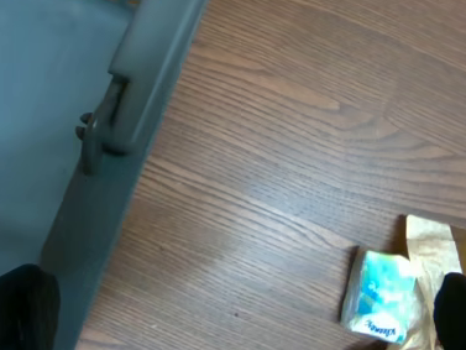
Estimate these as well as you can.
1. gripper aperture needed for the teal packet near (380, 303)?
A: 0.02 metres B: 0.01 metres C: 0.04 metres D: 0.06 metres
D
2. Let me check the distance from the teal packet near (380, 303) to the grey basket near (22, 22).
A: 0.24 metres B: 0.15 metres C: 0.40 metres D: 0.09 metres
C
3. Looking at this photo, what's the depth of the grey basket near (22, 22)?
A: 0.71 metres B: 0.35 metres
B
